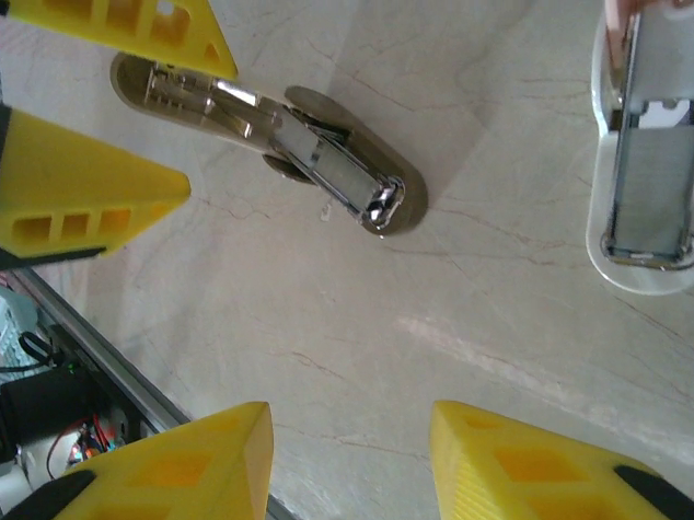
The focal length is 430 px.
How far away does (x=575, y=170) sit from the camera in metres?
0.117

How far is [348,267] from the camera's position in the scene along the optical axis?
0.577 ft

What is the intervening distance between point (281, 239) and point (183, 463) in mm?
138

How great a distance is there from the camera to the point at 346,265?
6.95 inches

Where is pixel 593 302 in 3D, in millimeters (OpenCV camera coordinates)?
(68, 12, 119)

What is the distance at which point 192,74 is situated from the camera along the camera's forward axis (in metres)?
0.140

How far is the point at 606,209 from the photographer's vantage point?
0.109 m

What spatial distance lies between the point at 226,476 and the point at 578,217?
0.354ft

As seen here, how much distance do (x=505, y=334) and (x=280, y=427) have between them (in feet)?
0.445

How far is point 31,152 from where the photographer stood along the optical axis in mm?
131

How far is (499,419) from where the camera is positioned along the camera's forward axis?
0.079 m

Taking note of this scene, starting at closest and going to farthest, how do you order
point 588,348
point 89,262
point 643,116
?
point 643,116, point 588,348, point 89,262

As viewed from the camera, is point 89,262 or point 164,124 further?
point 89,262

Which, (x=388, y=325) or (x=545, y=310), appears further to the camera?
(x=388, y=325)

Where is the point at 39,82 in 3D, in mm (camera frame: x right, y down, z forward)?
(-285, -165, 393)

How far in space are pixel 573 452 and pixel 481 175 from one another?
0.291 ft

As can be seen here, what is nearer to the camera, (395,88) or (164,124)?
(395,88)

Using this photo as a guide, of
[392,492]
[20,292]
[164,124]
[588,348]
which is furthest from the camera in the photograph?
[20,292]

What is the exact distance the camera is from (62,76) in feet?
1.161

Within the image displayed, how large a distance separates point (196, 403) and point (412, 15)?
253 millimetres

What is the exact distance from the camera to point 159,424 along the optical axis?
32.3 centimetres

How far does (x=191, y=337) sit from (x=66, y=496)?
0.734 ft

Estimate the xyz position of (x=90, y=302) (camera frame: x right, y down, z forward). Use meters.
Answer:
(-0.234, 0.039, 0.387)
